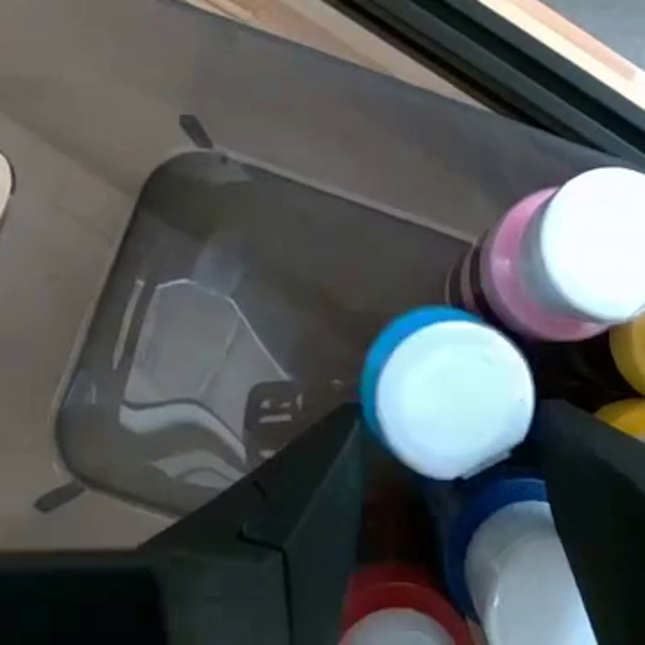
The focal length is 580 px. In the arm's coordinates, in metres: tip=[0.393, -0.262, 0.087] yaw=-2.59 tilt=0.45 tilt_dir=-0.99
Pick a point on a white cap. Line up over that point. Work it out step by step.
White cap: at (448, 395)
Where the gripper would land: (462, 421)
Error right in the picture ≈ -0.003 m
Error up in the picture ≈ 0.005 m
Picture right, in the arm's axes = (cos(yaw), sin(yaw)) = (cos(-2.59), sin(-2.59)) = (-0.852, -0.524)
Picture up, in the arm's axes = (-sin(yaw), cos(yaw)) = (0.524, -0.852)
Move = error right × picture right + error up × picture up = -0.003 × (-0.852, -0.524) + 0.005 × (0.524, -0.852) = (0.005, -0.003) m
New position = tip + move = (0.393, -0.262) + (0.005, -0.003) = (0.398, -0.265) m
Length of the move = √(0.005² + (-0.003)²) = 0.006 m
Already lined up (within 0.02 m)? 0.006 < 0.02, so yes
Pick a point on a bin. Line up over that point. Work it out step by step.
Bin: at (20, 235)
Where the gripper would land: (462, 421)
Error right in the picture ≈ -0.144 m
Error up in the picture ≈ 0.056 m
Picture right, in the arm's axes = (cos(yaw), sin(yaw)) = (cos(-2.59), sin(-2.59)) = (-0.852, -0.524)
Picture up, in the arm's axes = (-sin(yaw), cos(yaw)) = (0.524, -0.852)
Move = error right × picture right + error up × picture up = -0.144 × (-0.852, -0.524) + 0.056 × (0.524, -0.852) = (0.152, 0.028) m
New position = tip + move = (0.393, -0.262) + (0.152, 0.028) = (0.545, -0.234) m
Length of the move = √(0.152² + 0.028²) = 0.155 m
Already lined up (within 0.02 m)? 0.155 ≥ 0.02, so no
